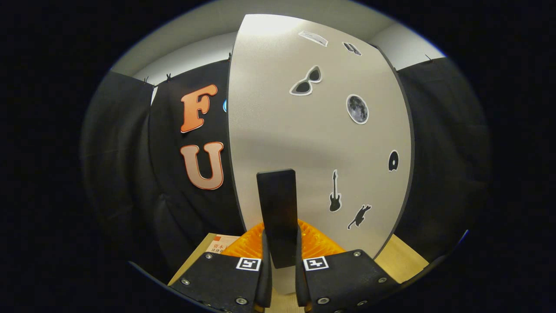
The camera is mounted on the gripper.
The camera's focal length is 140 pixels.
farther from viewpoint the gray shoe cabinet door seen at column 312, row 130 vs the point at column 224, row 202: the point at column 224, row 202
